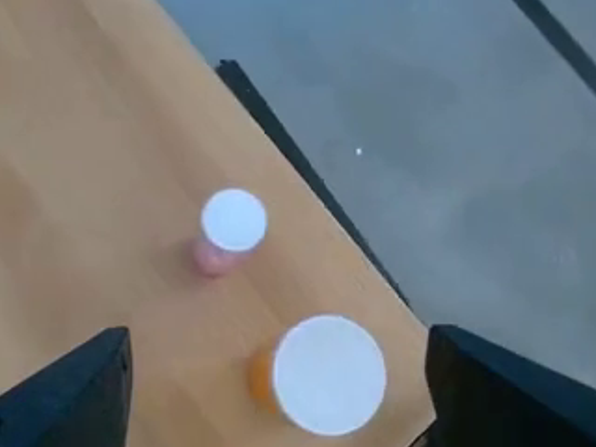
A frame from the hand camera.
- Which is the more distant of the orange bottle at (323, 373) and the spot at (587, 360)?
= spot at (587, 360)
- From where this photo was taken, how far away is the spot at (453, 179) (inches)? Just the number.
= 60.0
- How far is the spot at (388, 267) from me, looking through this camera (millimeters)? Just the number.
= 1409
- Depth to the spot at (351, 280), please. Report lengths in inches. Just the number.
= 12.5
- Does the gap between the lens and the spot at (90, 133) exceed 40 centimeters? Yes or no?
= no
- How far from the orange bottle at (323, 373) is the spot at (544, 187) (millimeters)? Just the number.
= 1496
